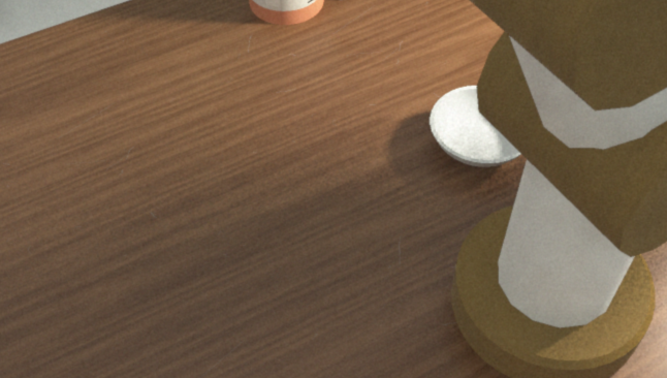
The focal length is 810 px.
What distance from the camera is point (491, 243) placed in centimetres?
51.6

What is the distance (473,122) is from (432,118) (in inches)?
1.63

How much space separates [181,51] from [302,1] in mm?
110

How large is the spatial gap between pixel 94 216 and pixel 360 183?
0.193 meters

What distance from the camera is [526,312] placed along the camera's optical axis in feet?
1.578

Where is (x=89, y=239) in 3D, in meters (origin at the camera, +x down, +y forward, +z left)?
(0.035, 0.564, 0.171)

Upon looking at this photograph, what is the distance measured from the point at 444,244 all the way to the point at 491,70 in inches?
7.81

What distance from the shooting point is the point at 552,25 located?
8.61 inches

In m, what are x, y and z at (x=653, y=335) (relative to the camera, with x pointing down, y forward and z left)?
(0.093, 0.513, -0.205)

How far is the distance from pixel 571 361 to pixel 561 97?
210mm

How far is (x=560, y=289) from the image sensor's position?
1.470 feet

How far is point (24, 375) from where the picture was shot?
1.642 ft

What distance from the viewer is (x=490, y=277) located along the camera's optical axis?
500 millimetres

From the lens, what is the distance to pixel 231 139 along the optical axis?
61.9cm

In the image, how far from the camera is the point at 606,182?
0.343m

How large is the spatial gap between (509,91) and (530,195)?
0.069 metres

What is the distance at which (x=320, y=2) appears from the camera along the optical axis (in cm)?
70.7

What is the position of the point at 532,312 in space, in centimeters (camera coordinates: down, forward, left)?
(7.3, 47.6, -11.8)
